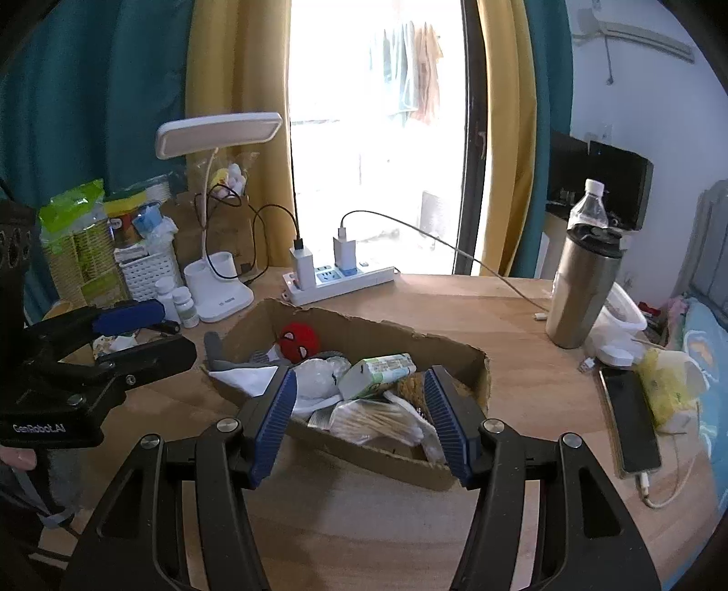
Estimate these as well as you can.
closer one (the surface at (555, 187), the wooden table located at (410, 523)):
wooden table located at (410, 523)
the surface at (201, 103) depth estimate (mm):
399
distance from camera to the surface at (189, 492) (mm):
180
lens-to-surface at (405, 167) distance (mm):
1581
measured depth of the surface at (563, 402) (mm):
249
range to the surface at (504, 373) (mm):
302
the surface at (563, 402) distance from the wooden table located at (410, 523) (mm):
223
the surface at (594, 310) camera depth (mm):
274
